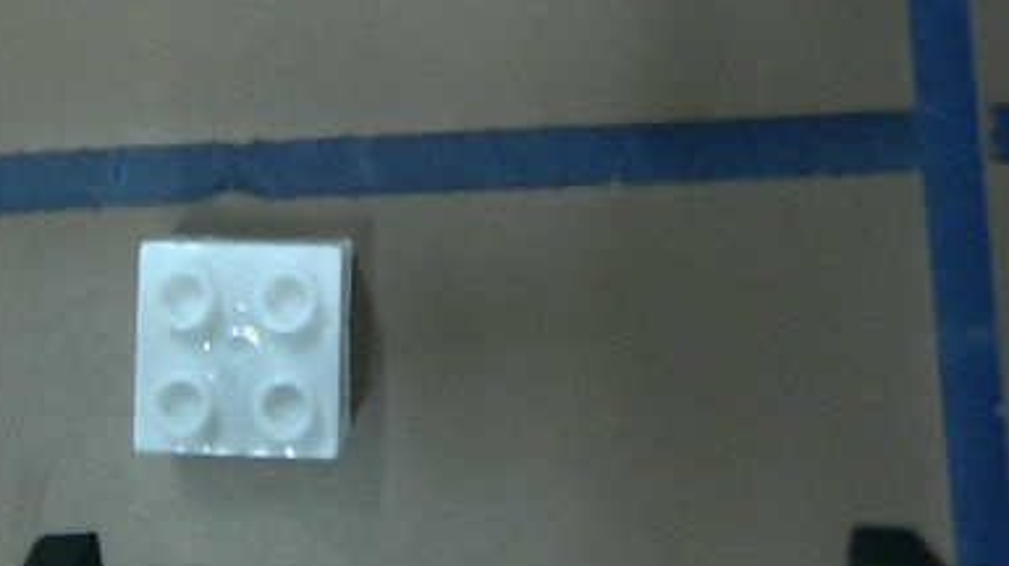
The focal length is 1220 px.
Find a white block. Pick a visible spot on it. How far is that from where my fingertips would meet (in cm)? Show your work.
Where the fingertips would meet: pixel (481, 543), depth ≈ 16.0 cm
White block: pixel (242, 323), depth ≈ 19.5 cm
Ahead = object depth − fingertip depth = 19.5 − 16.0 = 3.5 cm
Right of the fingertips ≈ -3.6 cm
Down from the fingertips ≈ -2.3 cm
Total distance = √(ahead² + right² + down²) = √(3.5² + (-3.6)² + (-2.3)²) = 5.5 cm
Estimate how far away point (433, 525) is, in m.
0.210
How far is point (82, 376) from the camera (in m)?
0.216
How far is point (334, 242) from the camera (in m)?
0.203
